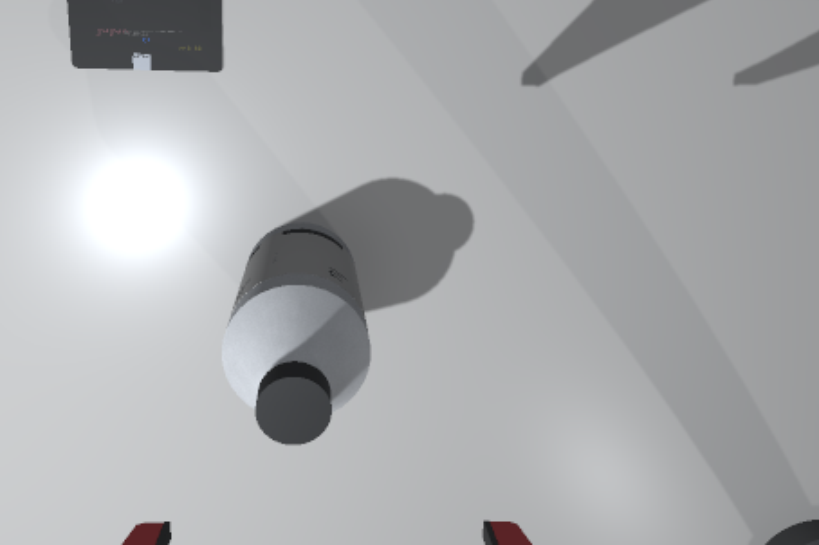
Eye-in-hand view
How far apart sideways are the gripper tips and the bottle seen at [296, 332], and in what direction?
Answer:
left: 0.014 m
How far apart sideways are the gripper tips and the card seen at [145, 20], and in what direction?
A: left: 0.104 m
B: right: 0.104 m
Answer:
A
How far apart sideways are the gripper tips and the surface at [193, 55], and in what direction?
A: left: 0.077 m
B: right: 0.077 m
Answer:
A
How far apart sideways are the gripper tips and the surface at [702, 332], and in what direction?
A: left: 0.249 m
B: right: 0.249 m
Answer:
B
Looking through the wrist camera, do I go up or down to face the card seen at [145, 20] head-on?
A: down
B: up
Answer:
B
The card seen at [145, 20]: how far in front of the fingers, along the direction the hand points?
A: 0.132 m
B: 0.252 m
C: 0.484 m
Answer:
B
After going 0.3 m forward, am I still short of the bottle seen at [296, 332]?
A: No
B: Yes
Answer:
A
